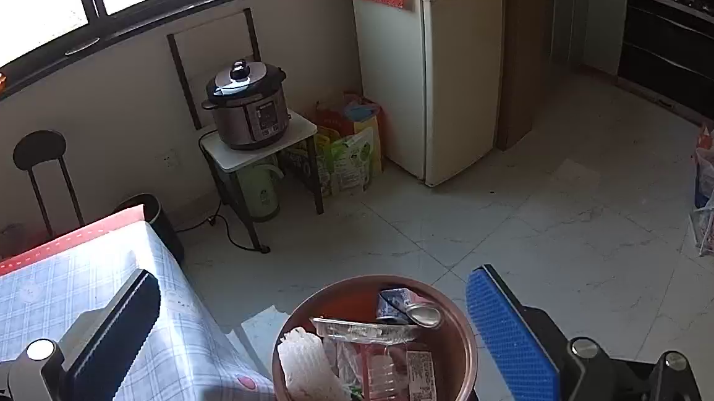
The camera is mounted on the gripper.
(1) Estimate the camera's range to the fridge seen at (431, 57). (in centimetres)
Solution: 132
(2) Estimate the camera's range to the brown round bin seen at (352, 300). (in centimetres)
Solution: 53
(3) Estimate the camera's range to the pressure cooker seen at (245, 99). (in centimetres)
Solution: 124
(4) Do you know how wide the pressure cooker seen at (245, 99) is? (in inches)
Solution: 11
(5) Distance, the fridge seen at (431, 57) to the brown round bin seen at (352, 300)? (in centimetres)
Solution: 105
